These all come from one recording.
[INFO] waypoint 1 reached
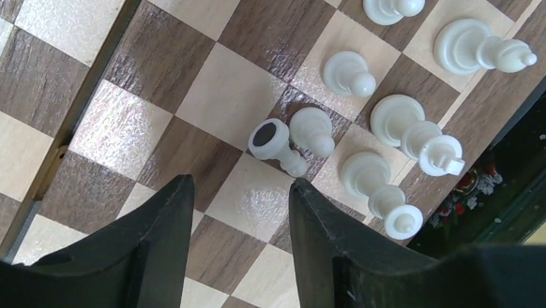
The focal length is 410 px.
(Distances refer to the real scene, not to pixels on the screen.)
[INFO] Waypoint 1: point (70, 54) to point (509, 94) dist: 16.3cm
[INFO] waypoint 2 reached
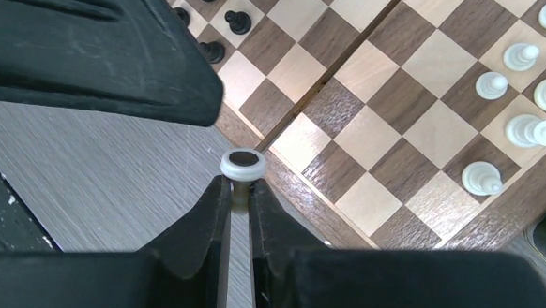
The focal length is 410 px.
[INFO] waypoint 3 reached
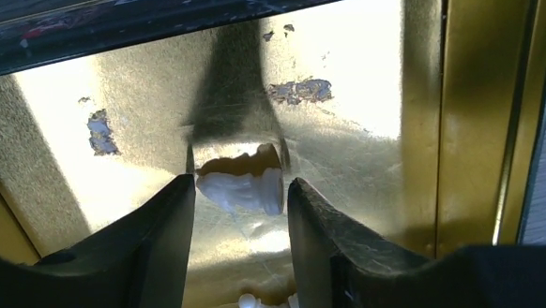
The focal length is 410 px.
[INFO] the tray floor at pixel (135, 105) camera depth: 13.8cm
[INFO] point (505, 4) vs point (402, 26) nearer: point (505, 4)
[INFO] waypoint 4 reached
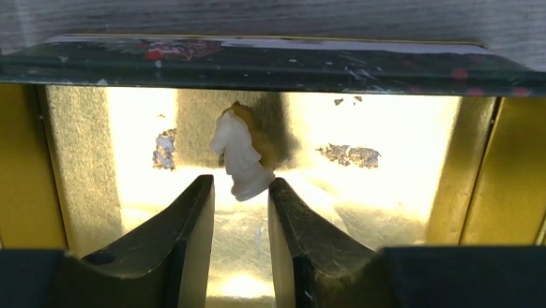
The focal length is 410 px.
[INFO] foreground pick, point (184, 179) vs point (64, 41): point (64, 41)
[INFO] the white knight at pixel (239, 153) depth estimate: 14.3cm
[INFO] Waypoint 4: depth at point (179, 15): 13.9cm
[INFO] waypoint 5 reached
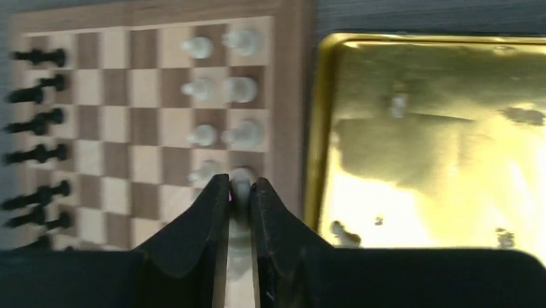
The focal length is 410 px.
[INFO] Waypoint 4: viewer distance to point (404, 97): 14.9cm
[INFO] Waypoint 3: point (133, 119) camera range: 14.0cm
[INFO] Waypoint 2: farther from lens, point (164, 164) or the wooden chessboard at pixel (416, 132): point (164, 164)
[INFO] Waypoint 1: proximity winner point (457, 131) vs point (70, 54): point (70, 54)
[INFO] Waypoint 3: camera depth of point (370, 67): 13.9cm
